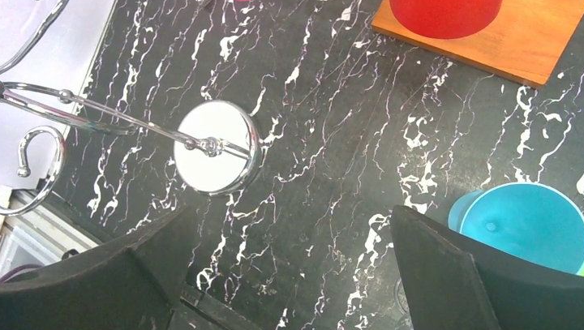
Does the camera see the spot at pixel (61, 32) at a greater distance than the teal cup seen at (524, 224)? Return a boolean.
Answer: True
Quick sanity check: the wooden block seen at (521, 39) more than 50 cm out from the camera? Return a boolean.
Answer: False
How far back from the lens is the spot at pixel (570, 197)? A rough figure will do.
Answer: Approximately 38 cm.
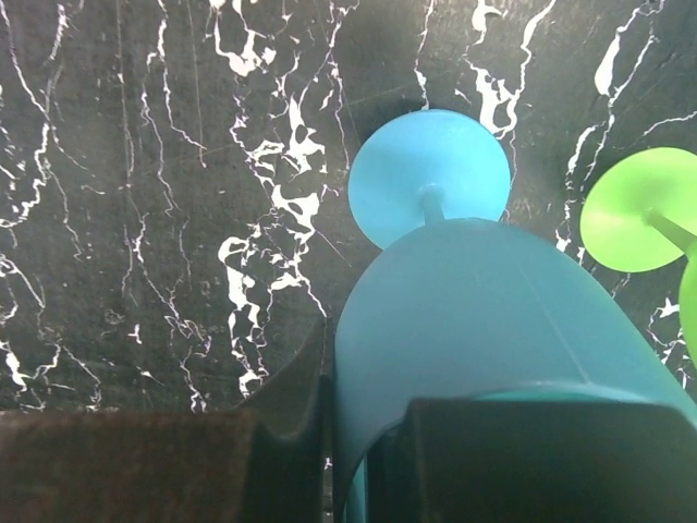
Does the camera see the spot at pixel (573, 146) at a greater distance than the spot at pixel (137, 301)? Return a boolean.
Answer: False
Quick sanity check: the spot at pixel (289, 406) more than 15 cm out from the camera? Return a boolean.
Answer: False
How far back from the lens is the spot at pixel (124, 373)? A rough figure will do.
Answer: Approximately 34 cm.
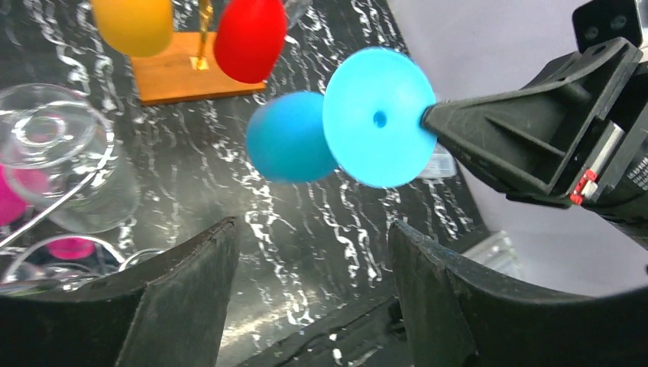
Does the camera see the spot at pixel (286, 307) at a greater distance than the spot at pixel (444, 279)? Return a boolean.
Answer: True
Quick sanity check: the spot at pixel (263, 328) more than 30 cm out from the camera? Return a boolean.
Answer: True
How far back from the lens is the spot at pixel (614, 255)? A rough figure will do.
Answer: Approximately 62 cm.
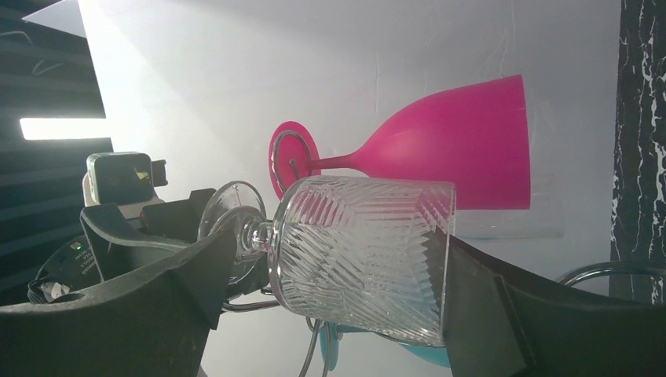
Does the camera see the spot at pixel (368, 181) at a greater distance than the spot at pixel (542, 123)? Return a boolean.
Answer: False
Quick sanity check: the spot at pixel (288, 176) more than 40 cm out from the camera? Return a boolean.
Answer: False
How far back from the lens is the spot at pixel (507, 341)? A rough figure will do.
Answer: Approximately 8 cm.
